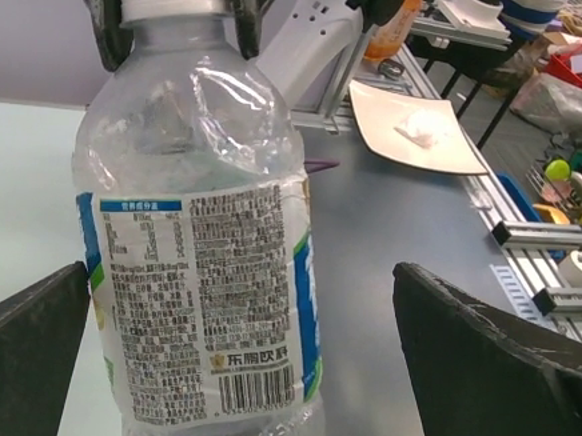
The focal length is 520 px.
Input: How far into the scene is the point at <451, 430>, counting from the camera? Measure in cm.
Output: 11.1 cm.
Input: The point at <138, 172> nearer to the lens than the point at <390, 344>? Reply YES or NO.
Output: YES.
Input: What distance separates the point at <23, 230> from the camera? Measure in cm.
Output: 55.8 cm.
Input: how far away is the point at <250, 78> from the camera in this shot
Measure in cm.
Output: 13.9 cm.
